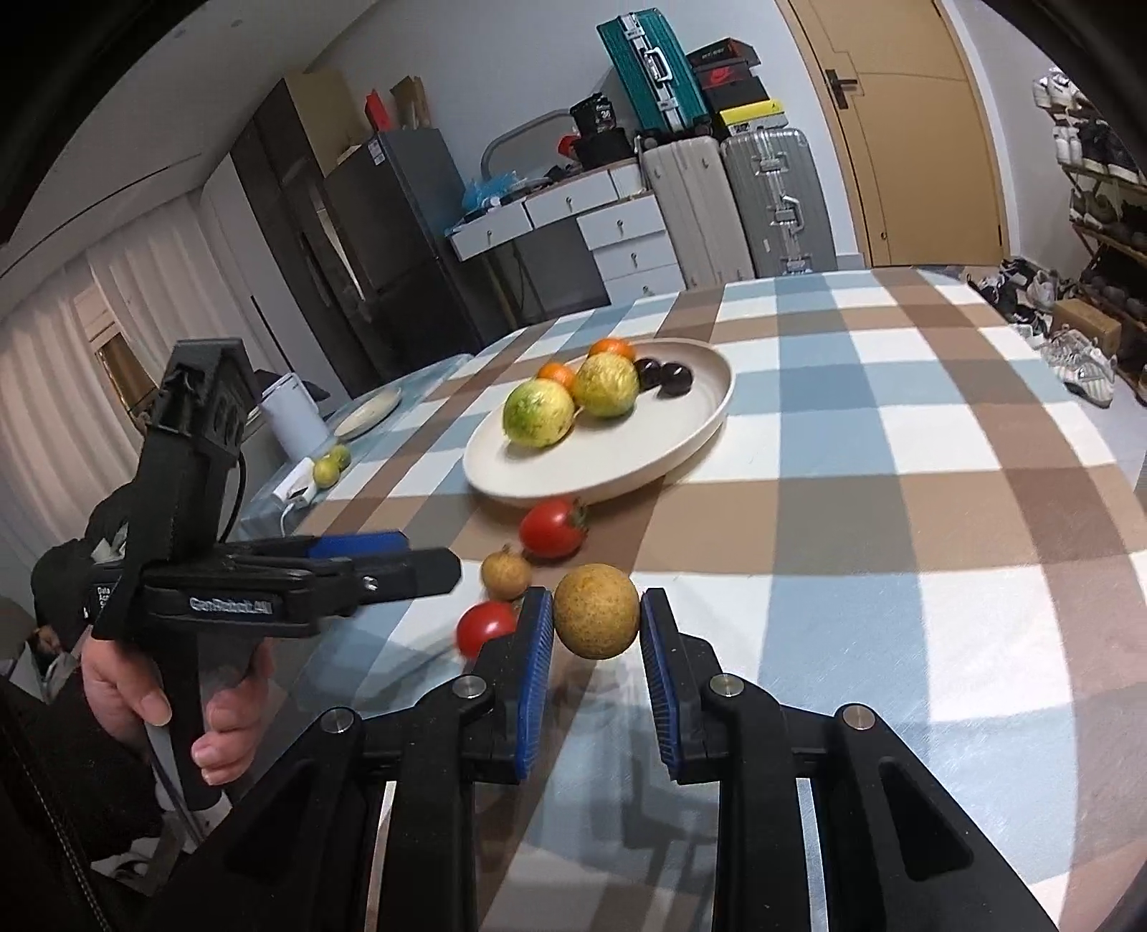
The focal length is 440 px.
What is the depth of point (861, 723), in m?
0.059
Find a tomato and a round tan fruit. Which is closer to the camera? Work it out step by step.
Tomato: at (550, 529), depth ≈ 21.4 cm
Round tan fruit: at (596, 610), depth ≈ 11.6 cm
Depths: 11.6 < 21.4
Closer to the camera: round tan fruit
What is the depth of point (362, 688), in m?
0.200
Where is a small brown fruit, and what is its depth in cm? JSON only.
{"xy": [506, 572], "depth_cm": 20.5}
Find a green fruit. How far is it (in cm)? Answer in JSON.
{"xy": [330, 467], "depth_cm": 71.6}
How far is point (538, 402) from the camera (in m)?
0.293
